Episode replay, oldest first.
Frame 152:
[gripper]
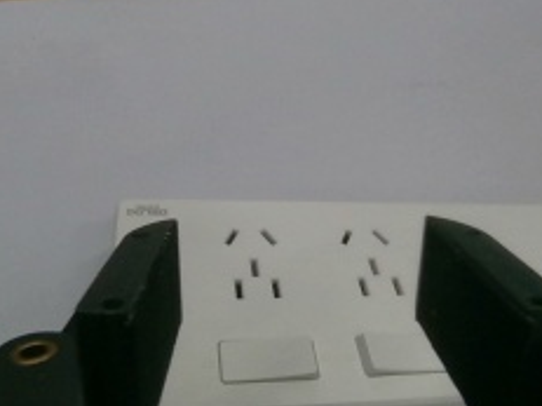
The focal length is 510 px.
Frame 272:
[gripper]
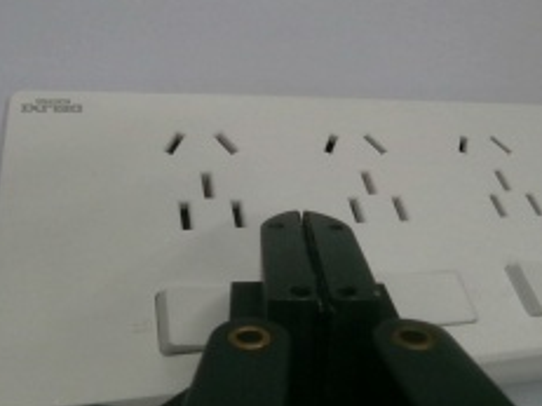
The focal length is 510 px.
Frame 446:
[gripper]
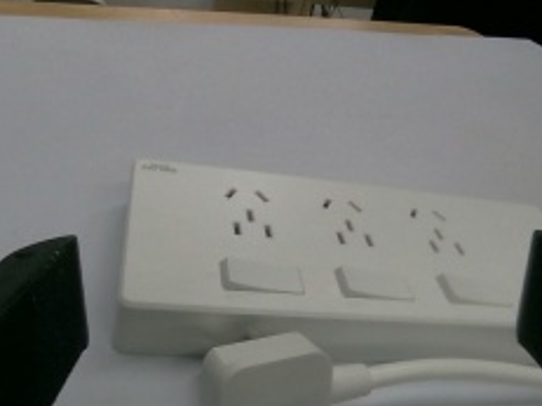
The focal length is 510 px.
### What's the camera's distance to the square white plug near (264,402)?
about 13.7 cm

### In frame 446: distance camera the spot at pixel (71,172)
about 24.4 cm

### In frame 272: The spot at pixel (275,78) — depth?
about 19.9 cm

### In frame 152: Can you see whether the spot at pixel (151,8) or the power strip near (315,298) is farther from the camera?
the spot at pixel (151,8)

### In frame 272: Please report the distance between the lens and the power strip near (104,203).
about 11.8 cm

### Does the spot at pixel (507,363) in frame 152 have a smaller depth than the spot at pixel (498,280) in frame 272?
yes

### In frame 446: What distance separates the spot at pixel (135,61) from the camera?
about 36.5 cm

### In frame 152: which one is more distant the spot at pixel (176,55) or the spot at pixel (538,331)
the spot at pixel (176,55)

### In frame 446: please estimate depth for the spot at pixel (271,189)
about 23.0 cm

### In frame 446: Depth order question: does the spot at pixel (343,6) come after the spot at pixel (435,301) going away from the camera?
yes

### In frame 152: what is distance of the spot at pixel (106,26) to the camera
about 33.8 cm

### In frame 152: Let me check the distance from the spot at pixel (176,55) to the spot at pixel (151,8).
about 6.7 cm

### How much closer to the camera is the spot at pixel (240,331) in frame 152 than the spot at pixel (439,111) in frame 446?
26.9 cm

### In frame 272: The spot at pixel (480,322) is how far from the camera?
about 12.0 cm

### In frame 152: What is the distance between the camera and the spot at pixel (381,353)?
about 15.8 cm

